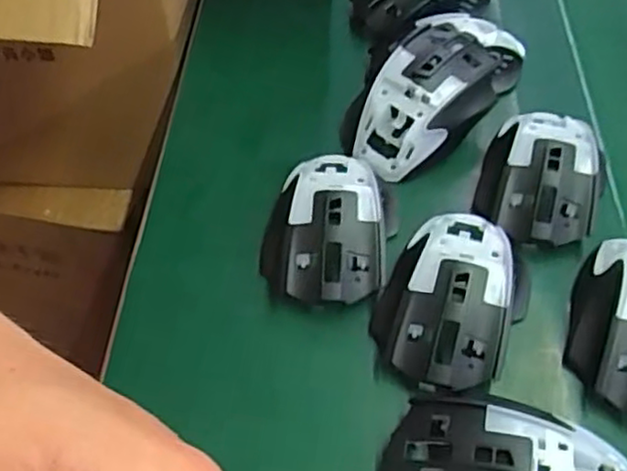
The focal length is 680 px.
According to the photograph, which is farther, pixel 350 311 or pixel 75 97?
pixel 75 97

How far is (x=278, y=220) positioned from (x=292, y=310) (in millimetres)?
54

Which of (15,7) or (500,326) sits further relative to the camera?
(15,7)

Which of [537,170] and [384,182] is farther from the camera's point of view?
[384,182]

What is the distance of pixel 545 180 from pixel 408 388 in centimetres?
14.7

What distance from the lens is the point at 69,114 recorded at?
2.034 ft

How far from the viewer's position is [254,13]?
0.570 metres

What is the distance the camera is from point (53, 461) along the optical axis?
0.133 m

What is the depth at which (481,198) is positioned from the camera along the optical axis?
0.426 metres

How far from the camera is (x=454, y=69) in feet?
1.414

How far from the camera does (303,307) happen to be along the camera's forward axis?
0.389m

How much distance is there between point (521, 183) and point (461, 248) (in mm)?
67

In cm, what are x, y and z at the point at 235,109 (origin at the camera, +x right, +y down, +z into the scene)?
(-5.7, -9.2, 50.0)

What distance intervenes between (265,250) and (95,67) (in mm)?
287

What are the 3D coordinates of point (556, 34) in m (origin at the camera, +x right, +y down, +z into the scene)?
(0.193, -0.160, 0.538)

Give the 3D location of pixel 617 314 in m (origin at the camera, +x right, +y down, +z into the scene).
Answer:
(0.155, 0.040, 0.343)

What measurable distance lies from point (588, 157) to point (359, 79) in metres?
0.175

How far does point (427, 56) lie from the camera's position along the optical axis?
17.16 inches

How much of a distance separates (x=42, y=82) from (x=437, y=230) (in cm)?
39.4

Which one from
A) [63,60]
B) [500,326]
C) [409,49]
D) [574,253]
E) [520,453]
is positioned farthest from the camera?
[63,60]

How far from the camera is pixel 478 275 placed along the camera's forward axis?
355mm

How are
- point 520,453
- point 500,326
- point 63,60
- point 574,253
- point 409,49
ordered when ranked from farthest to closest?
point 63,60
point 409,49
point 574,253
point 500,326
point 520,453

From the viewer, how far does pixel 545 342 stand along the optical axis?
367mm
